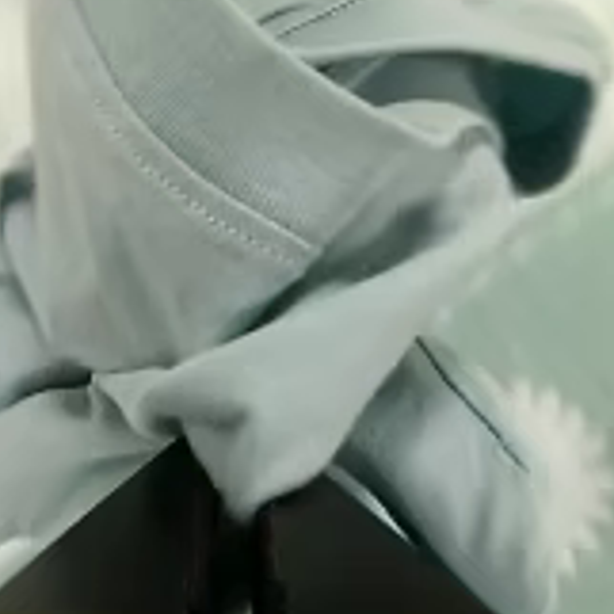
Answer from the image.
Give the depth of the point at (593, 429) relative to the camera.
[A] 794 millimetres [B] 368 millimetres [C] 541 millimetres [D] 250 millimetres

[C] 541 millimetres

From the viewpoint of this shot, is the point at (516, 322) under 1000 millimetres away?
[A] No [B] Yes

[B] Yes

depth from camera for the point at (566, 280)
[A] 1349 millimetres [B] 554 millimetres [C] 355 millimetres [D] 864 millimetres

[B] 554 millimetres

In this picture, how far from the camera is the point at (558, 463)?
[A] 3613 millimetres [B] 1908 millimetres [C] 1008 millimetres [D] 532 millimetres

[D] 532 millimetres

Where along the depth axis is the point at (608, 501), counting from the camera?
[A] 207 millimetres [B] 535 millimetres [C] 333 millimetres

[B] 535 millimetres

